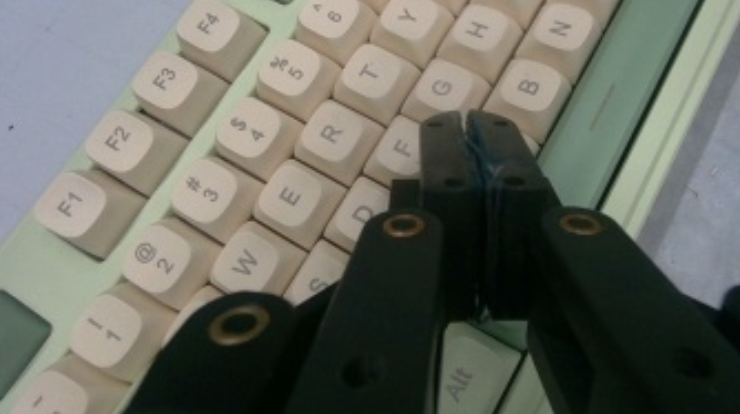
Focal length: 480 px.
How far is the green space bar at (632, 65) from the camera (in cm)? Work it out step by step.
Actual size ~ 1.6 cm
Opposite edges: (599, 49), (659, 78)
Apparent size = sqrt((659 - 599)**2 + (78 - 49)**2) = 67 px
Depth = focal length * actual size / apparent size = 480 * 1.6 / 67 = 11.5 cm
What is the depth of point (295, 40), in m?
0.133
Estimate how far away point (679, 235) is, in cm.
13.2
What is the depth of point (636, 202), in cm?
11.6
